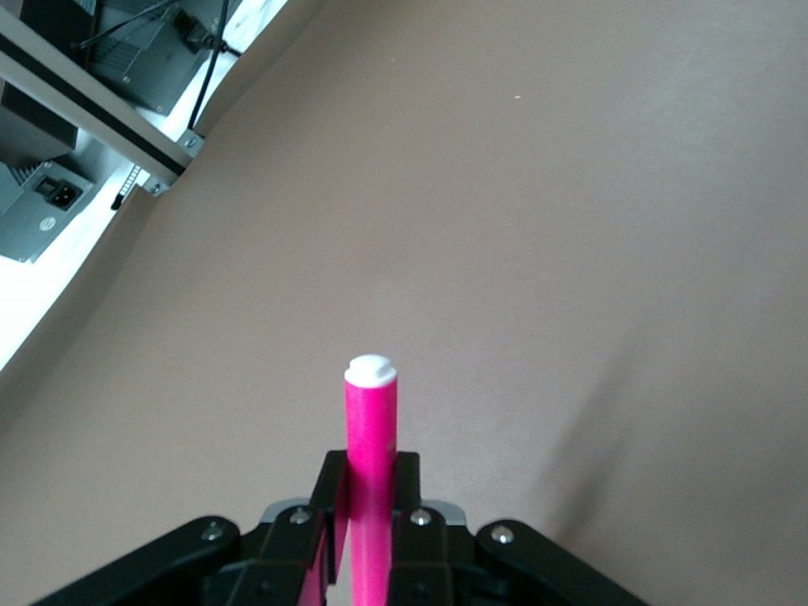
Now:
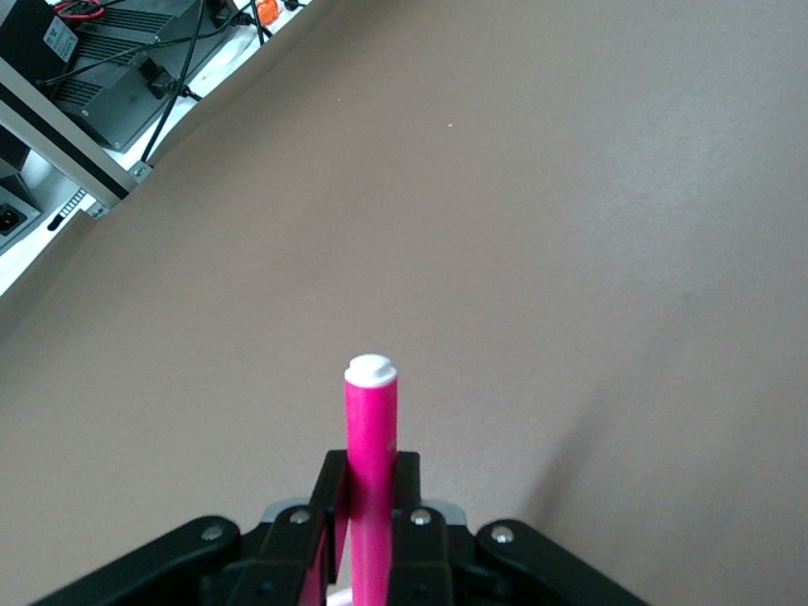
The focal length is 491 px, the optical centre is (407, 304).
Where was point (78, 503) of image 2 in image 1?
[195, 479]
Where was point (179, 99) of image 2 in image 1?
[219, 55]
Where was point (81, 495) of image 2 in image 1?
[196, 472]
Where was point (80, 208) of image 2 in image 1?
[136, 184]
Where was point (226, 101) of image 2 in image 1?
[268, 61]
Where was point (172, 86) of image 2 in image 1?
[209, 41]
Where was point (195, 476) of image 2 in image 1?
[299, 460]
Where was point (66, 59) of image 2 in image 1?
[91, 12]
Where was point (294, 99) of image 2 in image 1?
[345, 58]
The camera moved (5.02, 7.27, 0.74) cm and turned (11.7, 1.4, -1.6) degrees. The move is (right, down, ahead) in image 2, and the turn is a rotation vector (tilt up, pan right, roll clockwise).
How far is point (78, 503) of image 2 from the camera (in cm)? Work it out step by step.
Same point in image 1: (195, 479)
Lens distortion: small
Without the rotation = (195, 479) rotated by (-11.7, -1.4, 1.6) degrees = (151, 599)
Disparity in y = 599 − 503 = 96 px
Pixels from centre = 599 − 304 = 295 px
Depth = (focal length × move down − pixels from centre × move ahead) / disparity = (491 × 7.27 − 295 × 0.74) / 96 = (3569.57 − 218.3) / 96 = 3351.27 / 96 = 34.9 cm
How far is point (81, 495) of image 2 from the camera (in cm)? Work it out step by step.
Same point in image 1: (196, 472)
Lens distortion: small
Without the rotation = (196, 472) rotated by (-11.7, -1.4, 1.6) degrees = (153, 590)
Disparity in y = 590 − 495 = 95 px
Pixels from centre = 590 − 304 = 286 px
Depth = (focal length × move down − pixels from centre × move ahead) / disparity = (491 × 7.27 − 286 × 0.74) / 95 = (3569.57 − 211.64) / 95 = 3357.93 / 95 = 35.3 cm
